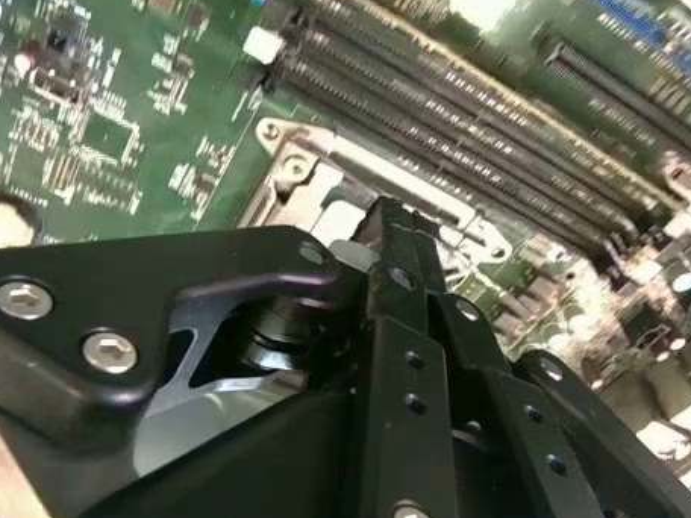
Question: Which is closer to where the photo was taken from, pixel x=615, y=383 or pixel x=293, y=59?
Answer: pixel x=293, y=59

Question: Which is closer to where the photo was taken from, pixel x=47, y=85 or pixel x=638, y=359?
Answer: pixel x=47, y=85

Question: Which is closer to where the photo was taken from, pixel x=623, y=343 or pixel x=93, y=327?
Answer: pixel x=93, y=327

